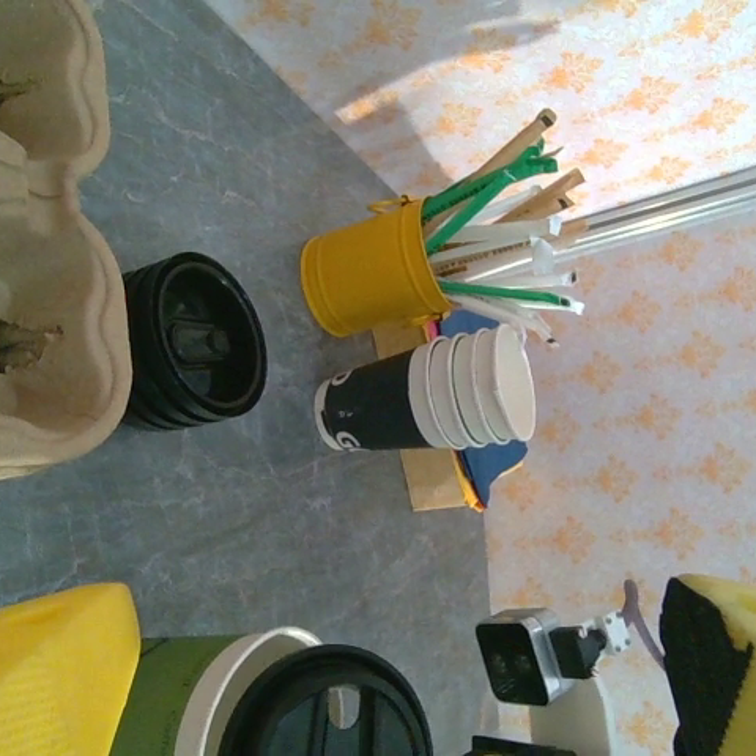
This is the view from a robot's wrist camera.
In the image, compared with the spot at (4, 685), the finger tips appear higher.
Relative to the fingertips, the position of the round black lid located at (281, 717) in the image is lower.
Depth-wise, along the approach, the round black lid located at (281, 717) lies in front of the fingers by 8 cm.
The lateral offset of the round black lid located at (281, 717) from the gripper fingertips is 4 cm left.
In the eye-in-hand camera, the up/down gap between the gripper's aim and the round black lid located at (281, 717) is 14 cm down.
